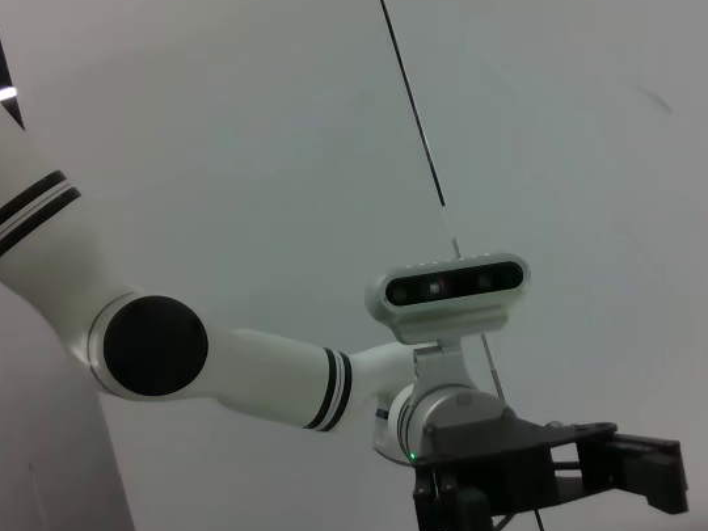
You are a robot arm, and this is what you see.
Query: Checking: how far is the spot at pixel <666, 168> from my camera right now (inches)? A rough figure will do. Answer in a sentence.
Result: Measured from the camera, the spot at pixel <666, 168> is 30 in away.
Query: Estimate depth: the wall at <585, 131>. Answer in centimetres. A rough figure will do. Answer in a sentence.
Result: The estimated depth of the wall at <585, 131> from the camera is 77 cm.
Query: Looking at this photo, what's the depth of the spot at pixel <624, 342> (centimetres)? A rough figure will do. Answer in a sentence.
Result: The z-distance from the camera to the spot at pixel <624, 342> is 76 cm.
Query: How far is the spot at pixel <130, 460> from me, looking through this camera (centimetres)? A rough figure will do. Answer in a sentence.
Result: The spot at pixel <130, 460> appears at a camera distance of 79 cm.
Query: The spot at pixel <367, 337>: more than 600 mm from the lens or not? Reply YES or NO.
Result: YES
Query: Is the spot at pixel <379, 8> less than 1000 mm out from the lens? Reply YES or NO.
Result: YES
